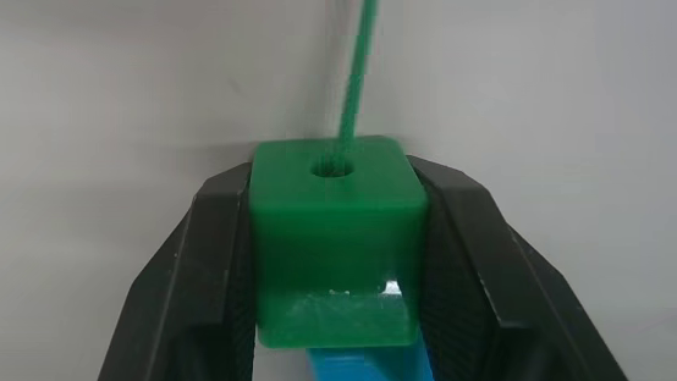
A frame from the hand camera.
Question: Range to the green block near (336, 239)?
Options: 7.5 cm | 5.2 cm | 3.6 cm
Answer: 7.5 cm

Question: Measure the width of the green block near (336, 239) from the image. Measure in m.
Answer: 0.026 m

